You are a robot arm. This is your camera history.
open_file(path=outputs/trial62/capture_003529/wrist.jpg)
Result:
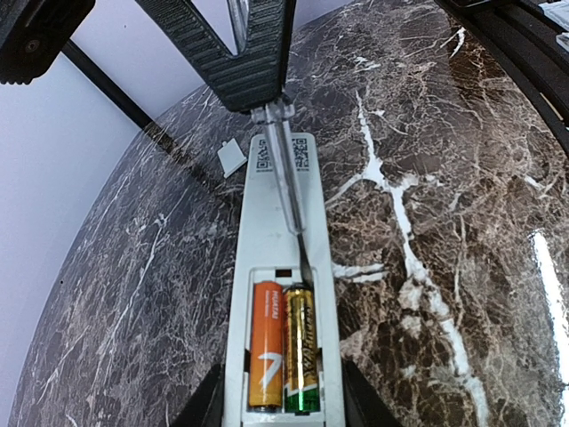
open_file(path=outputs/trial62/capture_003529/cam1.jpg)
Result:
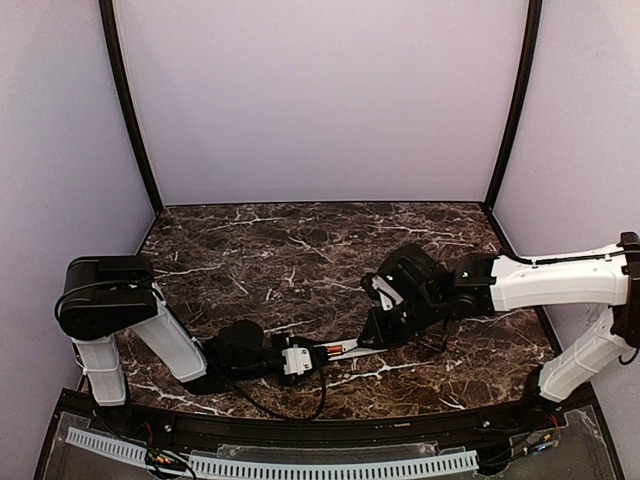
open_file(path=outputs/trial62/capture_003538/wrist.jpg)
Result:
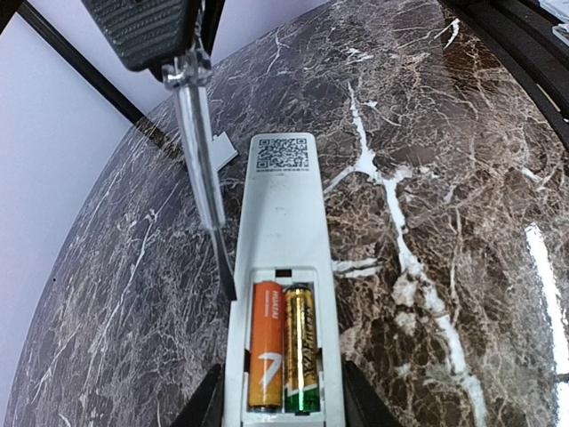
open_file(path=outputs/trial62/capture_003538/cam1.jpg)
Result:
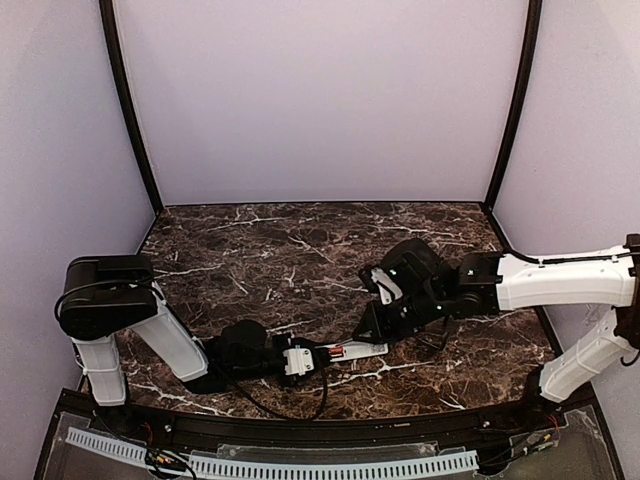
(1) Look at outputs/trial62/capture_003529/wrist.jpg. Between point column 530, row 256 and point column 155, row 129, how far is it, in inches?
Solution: around 26.3 in
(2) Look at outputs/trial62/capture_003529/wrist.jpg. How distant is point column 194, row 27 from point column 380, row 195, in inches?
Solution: around 5.1 in
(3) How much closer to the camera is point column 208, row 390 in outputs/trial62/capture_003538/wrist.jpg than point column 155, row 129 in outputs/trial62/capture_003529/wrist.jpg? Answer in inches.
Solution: 21.2 in
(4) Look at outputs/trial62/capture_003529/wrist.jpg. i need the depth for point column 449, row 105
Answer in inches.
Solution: around 6.7 in
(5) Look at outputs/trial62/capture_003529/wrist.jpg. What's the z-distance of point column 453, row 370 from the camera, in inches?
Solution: around 3.6 in
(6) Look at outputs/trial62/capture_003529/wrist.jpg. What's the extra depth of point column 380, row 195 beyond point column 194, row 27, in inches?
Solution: around 3.7 in
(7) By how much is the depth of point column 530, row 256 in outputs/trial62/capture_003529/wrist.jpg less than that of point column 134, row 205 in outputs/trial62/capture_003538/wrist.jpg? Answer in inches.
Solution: 10.2 in
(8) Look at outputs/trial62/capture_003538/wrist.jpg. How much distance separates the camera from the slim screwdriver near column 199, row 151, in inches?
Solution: around 2.7 in
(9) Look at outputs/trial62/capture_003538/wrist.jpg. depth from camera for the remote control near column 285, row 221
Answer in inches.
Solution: around 4.8 in
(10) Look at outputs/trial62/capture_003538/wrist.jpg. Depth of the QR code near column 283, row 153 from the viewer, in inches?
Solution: around 6.0 in
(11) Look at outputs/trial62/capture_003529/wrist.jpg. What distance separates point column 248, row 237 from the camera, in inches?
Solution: around 4.6 in
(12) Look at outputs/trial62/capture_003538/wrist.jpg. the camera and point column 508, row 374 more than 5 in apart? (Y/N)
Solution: N
